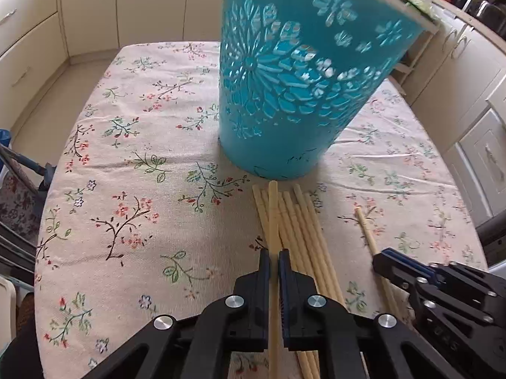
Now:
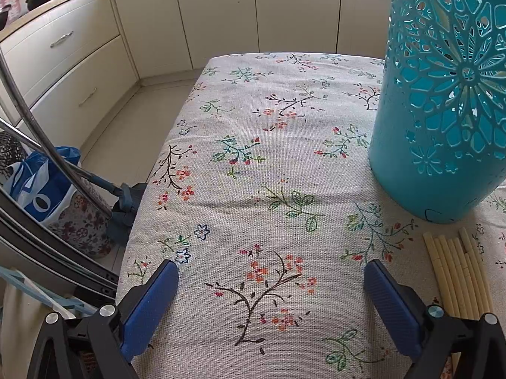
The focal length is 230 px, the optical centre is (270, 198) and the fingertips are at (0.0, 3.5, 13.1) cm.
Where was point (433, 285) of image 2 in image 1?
[256, 226]
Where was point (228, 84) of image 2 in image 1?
[128, 73]
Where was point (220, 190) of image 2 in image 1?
[106, 156]
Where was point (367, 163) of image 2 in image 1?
[216, 133]
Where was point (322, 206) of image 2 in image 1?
[171, 165]
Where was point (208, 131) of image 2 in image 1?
[105, 113]
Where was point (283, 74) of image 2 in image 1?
[174, 62]
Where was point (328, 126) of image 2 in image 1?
[193, 106]
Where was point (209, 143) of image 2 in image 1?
[104, 123]
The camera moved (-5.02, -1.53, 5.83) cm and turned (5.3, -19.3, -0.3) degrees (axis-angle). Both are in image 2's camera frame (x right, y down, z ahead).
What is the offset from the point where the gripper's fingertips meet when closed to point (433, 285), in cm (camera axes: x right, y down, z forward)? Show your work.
In image 1: (256, 226)
Lens distortion: too large to triangulate
Depth by eye ≈ 10.4 cm
Right of the camera ≈ 9.7 cm
Down from the camera ≈ 5.2 cm
From the fingertips = (right, down, depth) - fingertips = (9.7, 5.2, 10.4) - (0.0, 3.5, 13.1) = (9.7, 1.7, -2.7) cm
Would the fingertips close on that exact spot? no
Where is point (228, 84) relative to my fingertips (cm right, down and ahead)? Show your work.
In image 1: (128, 73)
Lens distortion: too large to triangulate
Depth by eye ≈ 22.2 cm
Right of the camera ≈ -4.5 cm
Down from the camera ≈ -12.2 cm
From the fingertips = (right, down, depth) - fingertips = (-4.5, -12.2, 22.2) - (0.0, 3.5, 13.1) = (-4.5, -15.7, 9.1) cm
Would the fingertips close on that exact spot? no
